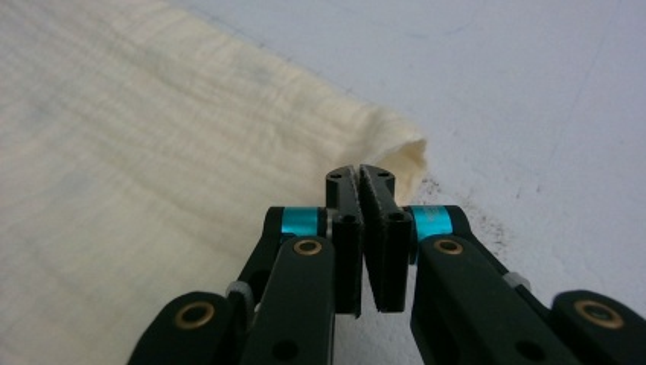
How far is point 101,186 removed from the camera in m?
0.132

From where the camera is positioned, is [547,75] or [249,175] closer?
[249,175]

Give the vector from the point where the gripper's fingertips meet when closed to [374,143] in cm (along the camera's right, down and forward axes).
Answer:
(1.2, -2.2, 1.9)

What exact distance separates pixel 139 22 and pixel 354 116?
0.142 metres

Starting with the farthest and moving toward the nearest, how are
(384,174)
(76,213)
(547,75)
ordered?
(547,75)
(76,213)
(384,174)

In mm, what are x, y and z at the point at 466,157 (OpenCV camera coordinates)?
(64, -11, 147)

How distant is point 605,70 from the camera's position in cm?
18.3

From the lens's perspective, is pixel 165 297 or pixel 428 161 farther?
pixel 428 161

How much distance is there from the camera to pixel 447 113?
16.1cm

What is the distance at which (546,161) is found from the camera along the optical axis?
147 mm

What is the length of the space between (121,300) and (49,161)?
2.86 inches

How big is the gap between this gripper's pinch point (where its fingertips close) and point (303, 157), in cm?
3.9

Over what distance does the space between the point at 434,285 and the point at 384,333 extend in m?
0.053

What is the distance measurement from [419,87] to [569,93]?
8.0 cm

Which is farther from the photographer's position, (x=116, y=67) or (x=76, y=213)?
(x=116, y=67)

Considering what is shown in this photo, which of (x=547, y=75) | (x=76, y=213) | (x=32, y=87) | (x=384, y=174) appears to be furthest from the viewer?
(x=547, y=75)

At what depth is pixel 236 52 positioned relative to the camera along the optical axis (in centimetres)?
17.9

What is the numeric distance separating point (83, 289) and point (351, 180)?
0.318 feet

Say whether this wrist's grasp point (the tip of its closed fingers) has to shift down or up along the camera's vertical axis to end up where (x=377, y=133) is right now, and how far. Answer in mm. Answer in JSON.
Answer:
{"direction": "up", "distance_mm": 27}

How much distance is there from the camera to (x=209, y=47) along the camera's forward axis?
0.592ft

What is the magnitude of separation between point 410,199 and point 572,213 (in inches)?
2.77

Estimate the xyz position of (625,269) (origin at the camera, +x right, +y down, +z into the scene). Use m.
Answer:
(0.112, 0.033, 0.121)

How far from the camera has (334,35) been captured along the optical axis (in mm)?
190

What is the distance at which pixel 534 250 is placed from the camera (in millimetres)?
124

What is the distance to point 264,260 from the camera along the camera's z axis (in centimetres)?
7.4

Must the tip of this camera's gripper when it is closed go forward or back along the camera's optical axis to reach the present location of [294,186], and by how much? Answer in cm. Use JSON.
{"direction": "forward", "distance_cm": 2.3}

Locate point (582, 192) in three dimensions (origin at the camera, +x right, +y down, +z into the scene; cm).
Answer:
(11.0, 0.4, 13.9)
